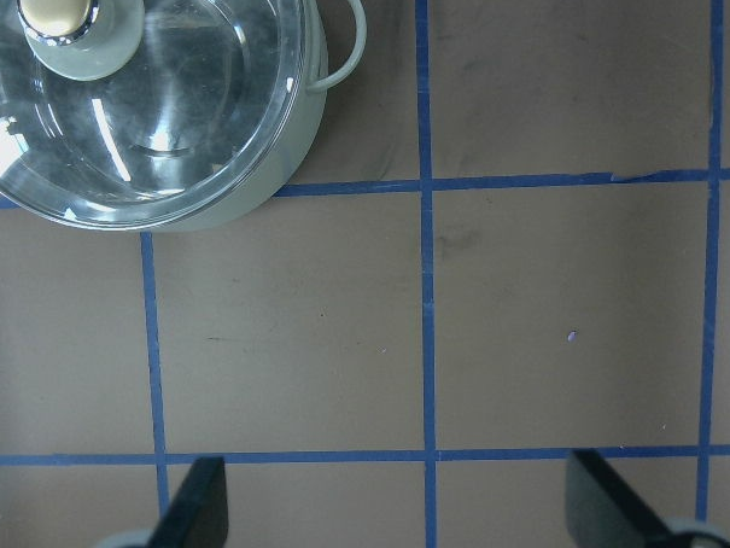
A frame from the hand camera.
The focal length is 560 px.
**Question:** When shrinking the frame from the right edge only, which survives the crop longest, the pot side handle at (314, 86) or the lid at (112, 116)?
**Answer:** the lid

**Question:** If I'm facing the camera, should I look to my right or left of the pot side handle at (314, 86) to find the lid at (112, 116)?
**Answer:** right

